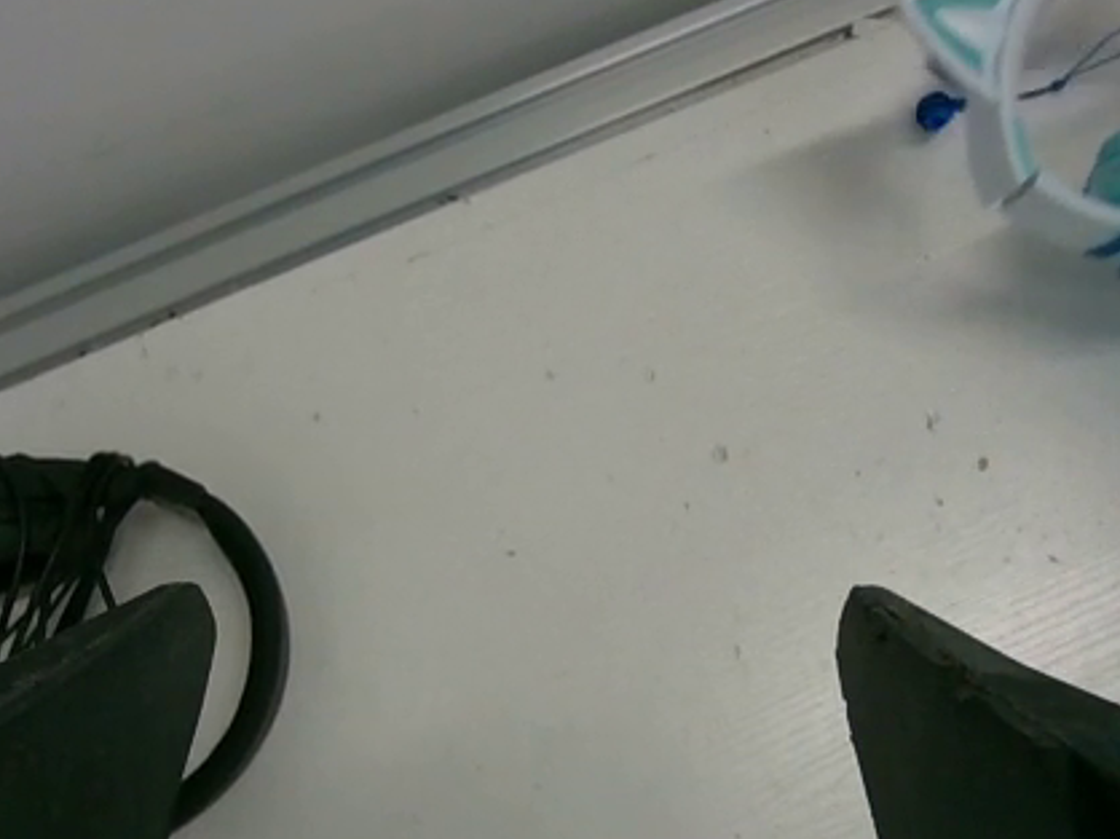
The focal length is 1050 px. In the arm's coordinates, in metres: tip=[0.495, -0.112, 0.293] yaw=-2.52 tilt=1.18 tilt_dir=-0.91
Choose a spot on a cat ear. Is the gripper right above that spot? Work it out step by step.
Cat ear: at (955, 14)
Going straight down, the gripper lands at: (620, 736)
Gap right in the picture: about 0.127 m
Gap up in the picture: about 0.232 m
Picture right, in the arm's axes = (cos(yaw), sin(yaw)) = (cos(-2.52), sin(-2.52)) = (-0.813, -0.582)
Picture up, in the arm's axes = (-sin(yaw), cos(yaw)) = (0.582, -0.813)
Move = gap right * picture right + gap up * picture up = 0.127 * (-0.813, -0.582) + 0.232 * (0.582, -0.813) = (0.032, -0.263) m
New position = tip + move = (0.495, -0.112) + (0.032, -0.263) = (0.527, -0.375) m
Distance to move = sqrt(0.032^2 + (-0.263)^2) = 0.265 m
Lined up (within 0.02 m)? 0.265 >= 0.02, so no
